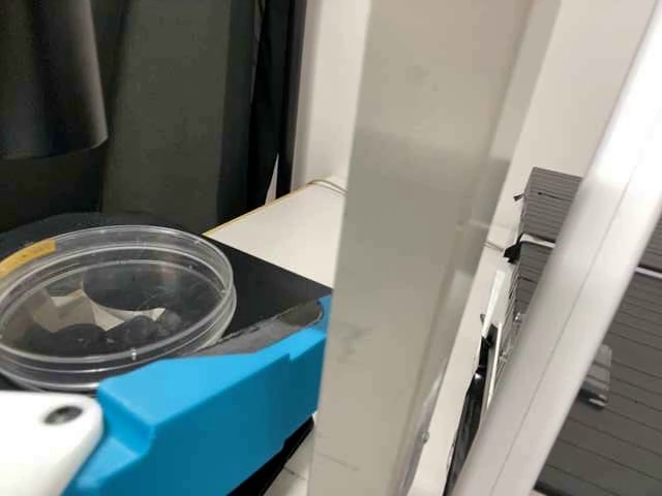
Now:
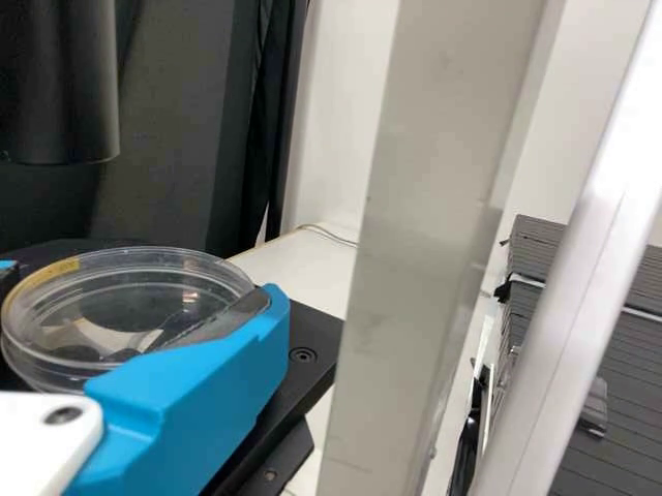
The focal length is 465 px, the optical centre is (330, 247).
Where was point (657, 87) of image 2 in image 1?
[617, 143]
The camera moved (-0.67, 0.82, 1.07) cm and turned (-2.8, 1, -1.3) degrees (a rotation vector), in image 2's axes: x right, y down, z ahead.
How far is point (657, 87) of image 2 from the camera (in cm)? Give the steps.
In image 1: (617, 143)
Lens distortion: small
Corrected for the turn = (617, 143) rotated by (2.8, -1, 1.3) degrees = (612, 127)
Disparity in x = 612 − 657 = -45 px
Pixels from centre = 612 − 330 = 282 px
Depth = (focal length × move right − pixels from centre × move ahead) ÷ disparity = (465 × (-0.67) − 282 × 1.07) ÷ (-45) = (-311.55 − 301.74) ÷ (-45) = -613.29 ÷ (-45) = 13.6 cm
